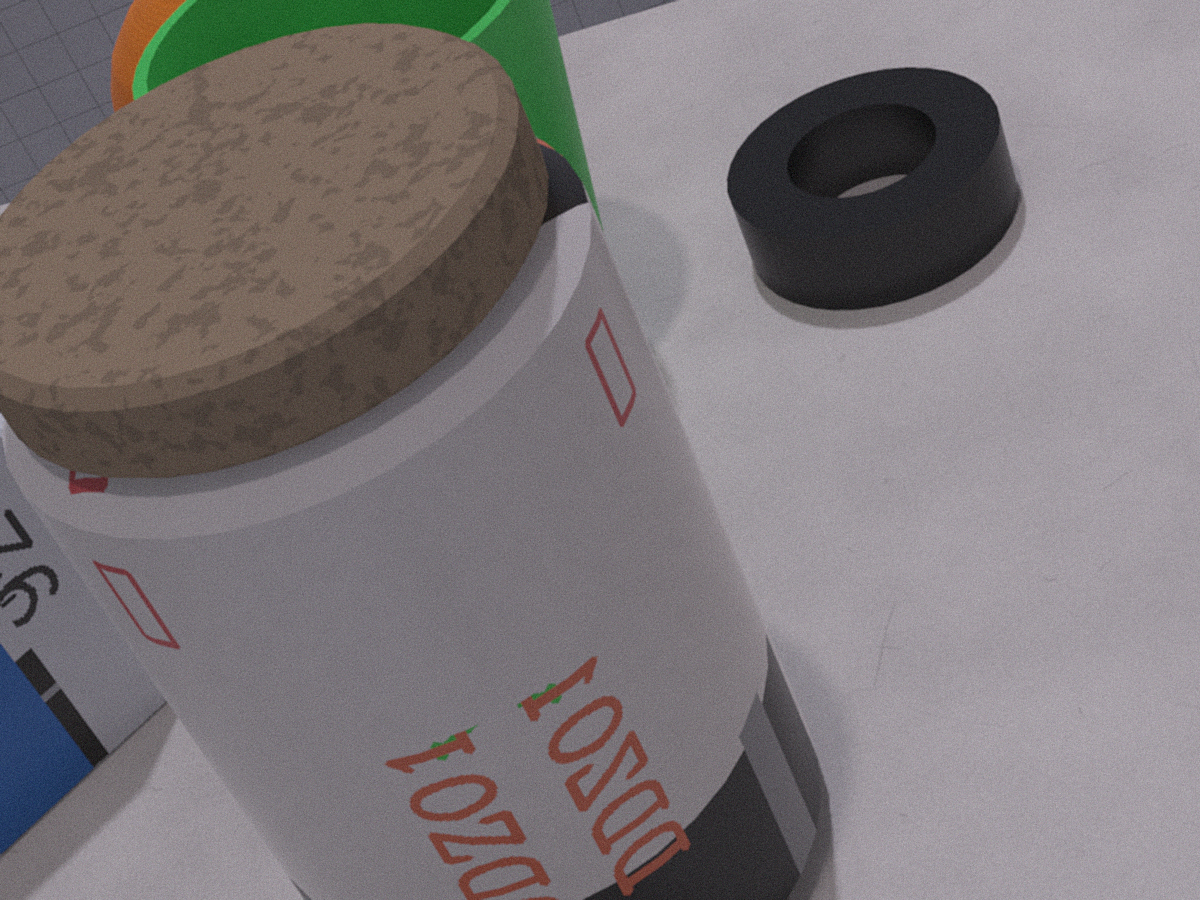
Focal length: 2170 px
**Between the spot at pixel (126,22) and the jar at pixel (395,486), how far is it? Reply in plain English.**
The spot at pixel (126,22) lies at a distance from the jar at pixel (395,486) of about 28.6cm.

**Between the spot at pixel (865,5) and the spot at pixel (203,812), how far is it? Reply in plain English.**
The spot at pixel (865,5) lies at a distance from the spot at pixel (203,812) of about 25.9cm.

**Between the spot at pixel (411,613) and the spot at pixel (570,208), how far is it? Reply in plain English.**
The spot at pixel (411,613) lies at a distance from the spot at pixel (570,208) of about 5.6cm.

**Between the spot at pixel (256,58) and the spot at pixel (1025,300), how far is it? Reply in plain English.**
The spot at pixel (256,58) lies at a distance from the spot at pixel (1025,300) of about 18.6cm.

